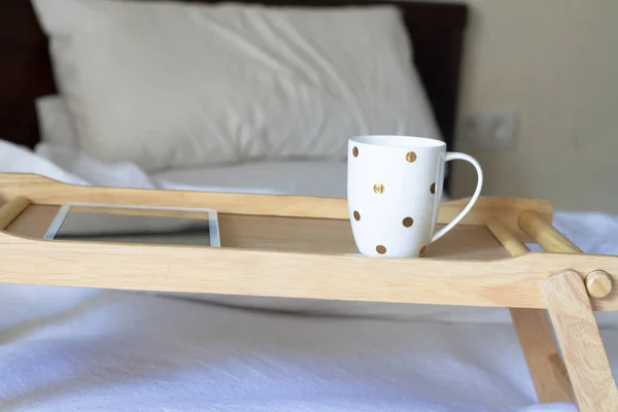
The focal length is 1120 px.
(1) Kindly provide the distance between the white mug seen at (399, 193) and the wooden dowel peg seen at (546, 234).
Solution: 16.8 centimeters
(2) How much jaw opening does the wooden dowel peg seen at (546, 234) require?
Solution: 2.0 centimeters
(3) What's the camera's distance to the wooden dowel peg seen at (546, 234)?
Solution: 102.2 centimeters
